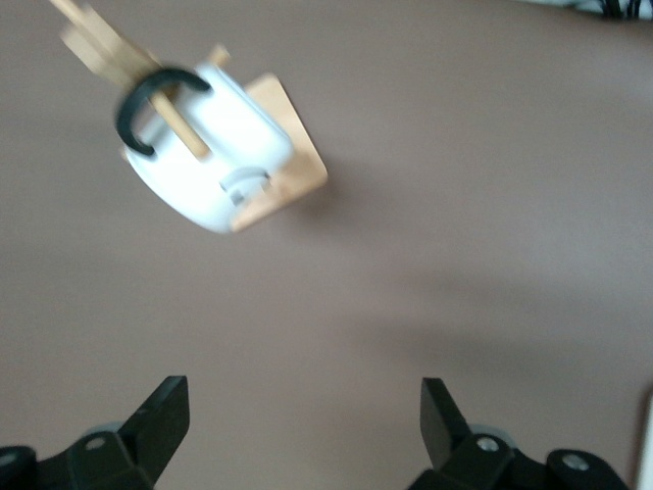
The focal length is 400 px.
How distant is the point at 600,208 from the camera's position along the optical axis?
0.520 meters

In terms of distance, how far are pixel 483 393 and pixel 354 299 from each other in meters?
0.219

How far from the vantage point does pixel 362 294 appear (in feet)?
1.802

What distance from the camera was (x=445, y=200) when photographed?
53.5cm

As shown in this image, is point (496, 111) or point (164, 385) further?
point (496, 111)

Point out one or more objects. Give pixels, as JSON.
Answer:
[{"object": "cup", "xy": [209, 153]}]

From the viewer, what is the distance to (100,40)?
21.5 centimetres

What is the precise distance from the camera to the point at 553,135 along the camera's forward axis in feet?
1.707

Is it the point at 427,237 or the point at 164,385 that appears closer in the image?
the point at 164,385

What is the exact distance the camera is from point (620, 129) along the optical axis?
0.513m

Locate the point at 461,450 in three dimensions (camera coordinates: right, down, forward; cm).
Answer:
(3.5, 5.3, 10.4)

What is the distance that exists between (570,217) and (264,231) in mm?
414

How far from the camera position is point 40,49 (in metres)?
0.569

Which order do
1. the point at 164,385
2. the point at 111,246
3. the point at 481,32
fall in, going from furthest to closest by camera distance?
the point at 111,246, the point at 481,32, the point at 164,385

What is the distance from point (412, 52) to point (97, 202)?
494 millimetres

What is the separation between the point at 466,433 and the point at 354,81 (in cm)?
50.8

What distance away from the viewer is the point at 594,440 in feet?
1.753

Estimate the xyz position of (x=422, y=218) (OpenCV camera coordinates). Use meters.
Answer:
(0.127, -0.041, 0.539)
